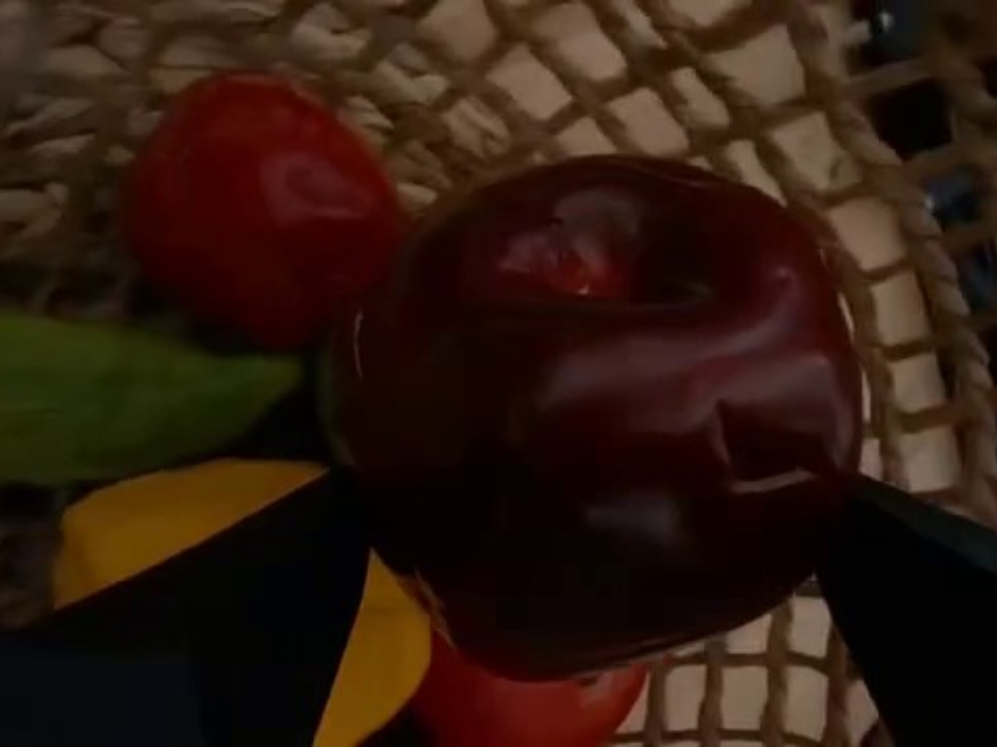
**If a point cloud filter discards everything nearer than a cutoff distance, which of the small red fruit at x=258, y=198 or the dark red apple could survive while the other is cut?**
the small red fruit

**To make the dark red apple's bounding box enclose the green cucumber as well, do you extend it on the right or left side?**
left

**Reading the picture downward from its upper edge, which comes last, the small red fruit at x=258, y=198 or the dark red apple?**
the dark red apple

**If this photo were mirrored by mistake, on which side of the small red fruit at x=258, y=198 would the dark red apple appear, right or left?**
left

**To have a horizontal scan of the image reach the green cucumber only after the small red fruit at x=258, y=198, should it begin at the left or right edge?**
right

